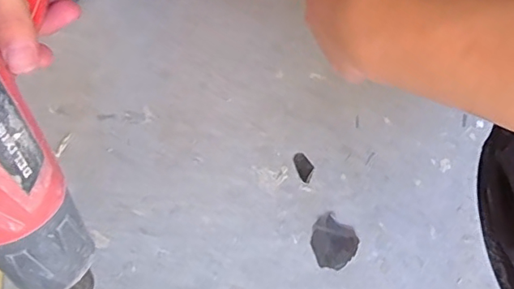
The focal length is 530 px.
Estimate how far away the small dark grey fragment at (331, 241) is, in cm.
49.9
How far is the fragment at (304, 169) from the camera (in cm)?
52.6
